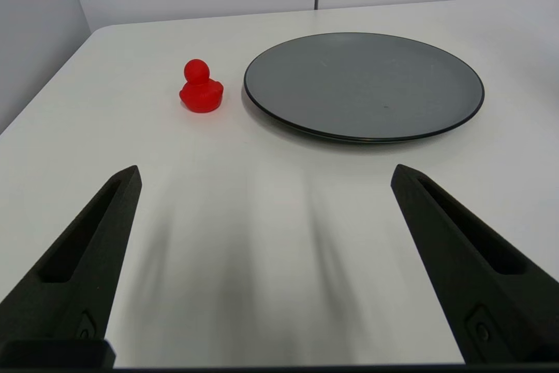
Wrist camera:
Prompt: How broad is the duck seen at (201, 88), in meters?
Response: 0.039 m

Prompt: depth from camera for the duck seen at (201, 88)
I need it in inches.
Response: 13.2 in

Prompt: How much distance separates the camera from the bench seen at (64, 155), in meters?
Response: 0.308 m

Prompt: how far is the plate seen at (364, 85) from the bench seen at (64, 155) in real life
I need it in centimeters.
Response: 30.5 cm

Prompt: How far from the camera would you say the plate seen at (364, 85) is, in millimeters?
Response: 348 mm

